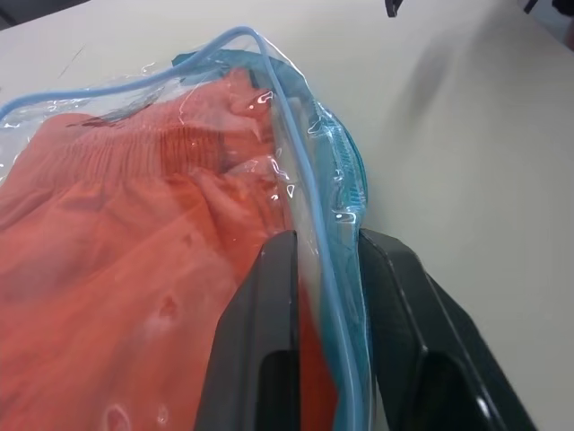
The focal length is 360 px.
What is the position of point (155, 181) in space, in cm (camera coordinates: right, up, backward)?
(-5.0, 1.3, -13.7)

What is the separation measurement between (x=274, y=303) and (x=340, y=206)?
4.3 cm

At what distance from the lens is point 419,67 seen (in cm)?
21.7

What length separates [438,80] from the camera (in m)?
0.21

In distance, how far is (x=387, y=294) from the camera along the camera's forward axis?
2.73 inches

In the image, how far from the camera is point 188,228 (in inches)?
4.73

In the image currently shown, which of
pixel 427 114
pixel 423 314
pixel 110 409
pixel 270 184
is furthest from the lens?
pixel 427 114

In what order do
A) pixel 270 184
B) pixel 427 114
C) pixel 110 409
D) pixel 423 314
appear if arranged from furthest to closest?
pixel 427 114
pixel 270 184
pixel 110 409
pixel 423 314

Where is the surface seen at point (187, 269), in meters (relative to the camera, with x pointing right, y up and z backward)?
(-0.030, -0.016, -0.108)

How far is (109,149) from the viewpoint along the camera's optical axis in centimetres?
15.3

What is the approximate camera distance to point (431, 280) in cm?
6.8

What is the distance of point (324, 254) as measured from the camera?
0.297ft

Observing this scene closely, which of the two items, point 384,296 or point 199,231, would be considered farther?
point 199,231

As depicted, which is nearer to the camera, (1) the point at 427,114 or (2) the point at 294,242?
(2) the point at 294,242

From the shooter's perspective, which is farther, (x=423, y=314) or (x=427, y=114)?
(x=427, y=114)

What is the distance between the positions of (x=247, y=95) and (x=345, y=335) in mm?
116

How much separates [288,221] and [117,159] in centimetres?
8.4

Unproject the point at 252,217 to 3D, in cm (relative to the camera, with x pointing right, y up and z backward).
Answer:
(-1.1, 0.0, -11.6)

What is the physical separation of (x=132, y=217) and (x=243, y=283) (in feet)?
0.25

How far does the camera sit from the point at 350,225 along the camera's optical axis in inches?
3.71

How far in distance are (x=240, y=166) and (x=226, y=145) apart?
1.3 cm

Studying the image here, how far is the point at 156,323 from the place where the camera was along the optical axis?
0.10 meters
